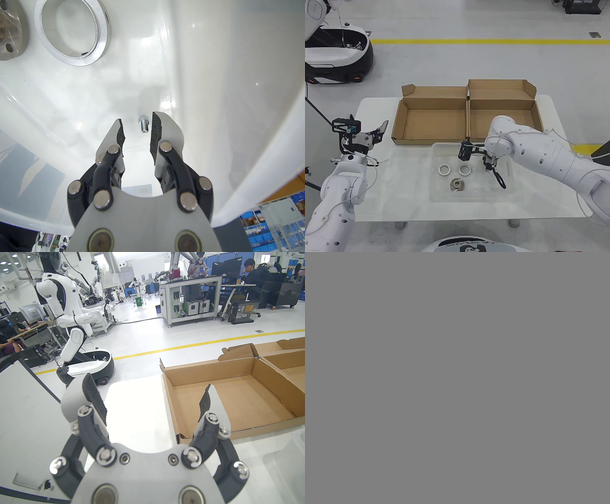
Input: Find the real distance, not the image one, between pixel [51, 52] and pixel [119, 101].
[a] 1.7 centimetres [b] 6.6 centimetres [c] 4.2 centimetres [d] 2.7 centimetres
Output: b
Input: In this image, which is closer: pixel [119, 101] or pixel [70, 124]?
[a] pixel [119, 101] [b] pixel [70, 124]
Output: a
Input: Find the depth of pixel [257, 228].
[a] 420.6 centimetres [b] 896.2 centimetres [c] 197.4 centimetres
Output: a
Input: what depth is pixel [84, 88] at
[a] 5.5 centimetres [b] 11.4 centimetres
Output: b
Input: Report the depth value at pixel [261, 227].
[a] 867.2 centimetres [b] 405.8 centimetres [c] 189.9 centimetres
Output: b
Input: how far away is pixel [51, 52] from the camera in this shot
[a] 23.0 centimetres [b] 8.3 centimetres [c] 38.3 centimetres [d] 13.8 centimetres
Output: b
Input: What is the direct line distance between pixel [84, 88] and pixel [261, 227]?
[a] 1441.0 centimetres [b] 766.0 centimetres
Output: b
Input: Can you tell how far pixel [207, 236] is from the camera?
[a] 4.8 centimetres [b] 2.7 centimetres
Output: a
